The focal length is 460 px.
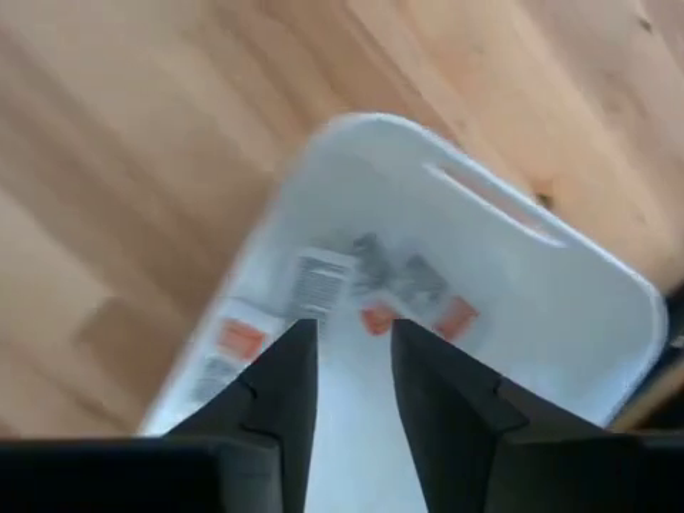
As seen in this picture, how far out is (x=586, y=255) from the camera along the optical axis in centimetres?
25.1

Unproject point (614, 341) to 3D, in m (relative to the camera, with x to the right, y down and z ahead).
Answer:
(0.149, 0.046, 0.259)

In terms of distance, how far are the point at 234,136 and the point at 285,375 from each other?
0.15 metres

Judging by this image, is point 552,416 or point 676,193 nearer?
point 552,416

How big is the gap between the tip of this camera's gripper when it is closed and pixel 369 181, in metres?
0.12

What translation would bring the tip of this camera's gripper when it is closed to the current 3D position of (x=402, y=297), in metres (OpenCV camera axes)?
(0.026, 0.002, 0.123)

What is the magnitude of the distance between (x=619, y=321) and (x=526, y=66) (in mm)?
146

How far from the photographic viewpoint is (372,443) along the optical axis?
0.803ft

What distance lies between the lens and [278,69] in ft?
0.66

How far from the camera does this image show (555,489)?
1.85 inches

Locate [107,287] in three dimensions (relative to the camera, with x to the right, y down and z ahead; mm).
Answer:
(-110, 14, 209)

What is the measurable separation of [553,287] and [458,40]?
134 mm

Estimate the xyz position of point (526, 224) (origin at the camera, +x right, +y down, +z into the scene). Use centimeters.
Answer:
(9.3, -1.6, 24.0)

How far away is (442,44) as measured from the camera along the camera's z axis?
21.1 cm

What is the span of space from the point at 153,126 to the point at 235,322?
0.10 m

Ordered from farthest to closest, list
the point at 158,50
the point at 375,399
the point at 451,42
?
1. the point at 375,399
2. the point at 451,42
3. the point at 158,50

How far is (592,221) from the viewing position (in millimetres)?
249

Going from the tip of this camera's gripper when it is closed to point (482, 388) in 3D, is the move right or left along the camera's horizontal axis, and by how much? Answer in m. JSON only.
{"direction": "right", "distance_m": 0.017}

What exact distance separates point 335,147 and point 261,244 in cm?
5.7

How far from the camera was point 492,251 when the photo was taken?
238 mm

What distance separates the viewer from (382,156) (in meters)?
0.22

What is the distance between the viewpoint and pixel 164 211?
206mm

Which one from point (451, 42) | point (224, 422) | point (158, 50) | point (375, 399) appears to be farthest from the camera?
point (375, 399)

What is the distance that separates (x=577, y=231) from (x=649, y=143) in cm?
5.6

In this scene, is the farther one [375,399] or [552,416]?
[375,399]

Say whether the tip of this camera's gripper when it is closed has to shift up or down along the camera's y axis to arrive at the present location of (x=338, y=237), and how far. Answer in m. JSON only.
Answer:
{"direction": "up", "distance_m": 0.028}

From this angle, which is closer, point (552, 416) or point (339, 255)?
point (552, 416)
